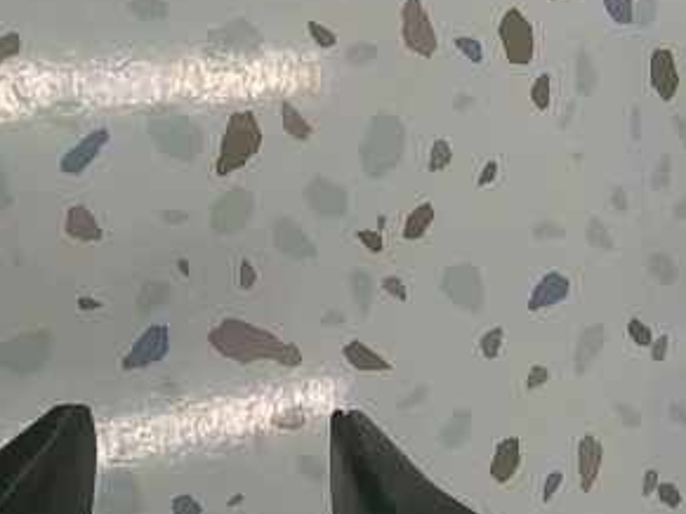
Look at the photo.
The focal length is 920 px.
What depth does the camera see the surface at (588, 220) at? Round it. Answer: Estimated at 34 cm.
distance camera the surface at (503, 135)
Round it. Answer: About 32 cm.
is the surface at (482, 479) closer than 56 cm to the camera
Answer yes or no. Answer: Yes.
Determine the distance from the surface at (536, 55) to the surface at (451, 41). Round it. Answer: Somewhere around 4 cm.
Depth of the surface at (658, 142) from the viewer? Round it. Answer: The camera is 36 cm from the surface at (658, 142).
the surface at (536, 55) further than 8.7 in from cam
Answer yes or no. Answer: Yes.
